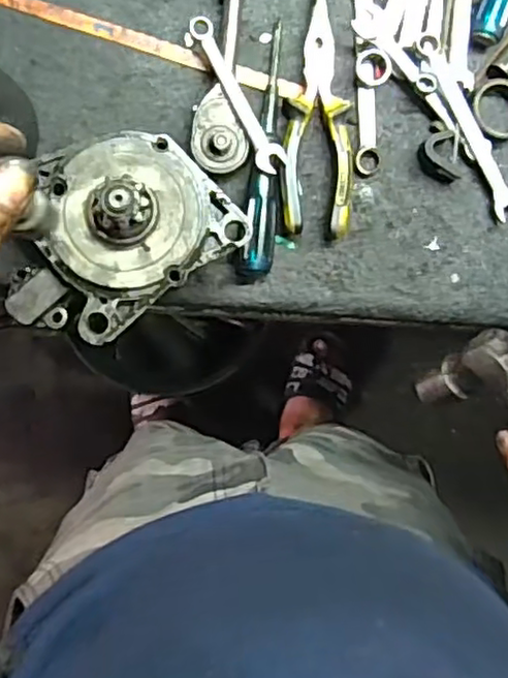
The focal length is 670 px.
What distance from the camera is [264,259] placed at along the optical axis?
0.48 metres

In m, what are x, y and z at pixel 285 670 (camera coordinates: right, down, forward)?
(0.012, 0.118, 0.278)

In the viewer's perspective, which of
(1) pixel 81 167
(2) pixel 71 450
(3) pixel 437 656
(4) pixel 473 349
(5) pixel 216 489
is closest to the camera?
(3) pixel 437 656

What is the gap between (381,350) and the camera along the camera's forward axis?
1305mm

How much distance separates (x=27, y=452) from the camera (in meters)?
1.31

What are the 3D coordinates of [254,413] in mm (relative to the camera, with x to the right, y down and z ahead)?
(0, 131, 1328)

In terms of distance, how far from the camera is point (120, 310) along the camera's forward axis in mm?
431

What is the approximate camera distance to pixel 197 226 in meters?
0.43

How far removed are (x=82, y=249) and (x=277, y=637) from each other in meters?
0.24

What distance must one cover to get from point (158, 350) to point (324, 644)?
0.75 meters

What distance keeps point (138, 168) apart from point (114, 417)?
2.992 ft

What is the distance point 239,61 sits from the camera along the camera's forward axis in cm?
47.9

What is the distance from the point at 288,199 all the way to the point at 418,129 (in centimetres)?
11.9

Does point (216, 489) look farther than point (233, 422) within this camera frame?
No

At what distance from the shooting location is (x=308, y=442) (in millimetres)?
642

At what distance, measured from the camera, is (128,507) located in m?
0.55

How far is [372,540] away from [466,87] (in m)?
0.33

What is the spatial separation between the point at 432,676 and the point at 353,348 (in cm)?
104.6

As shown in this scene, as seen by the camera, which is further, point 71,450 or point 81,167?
point 71,450

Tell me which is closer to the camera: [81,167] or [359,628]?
[359,628]

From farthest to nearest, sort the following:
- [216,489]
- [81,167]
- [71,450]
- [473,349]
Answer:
1. [71,450]
2. [216,489]
3. [473,349]
4. [81,167]

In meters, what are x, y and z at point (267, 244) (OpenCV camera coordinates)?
(0.010, -0.070, 0.477)

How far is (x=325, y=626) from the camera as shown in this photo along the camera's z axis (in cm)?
29.4
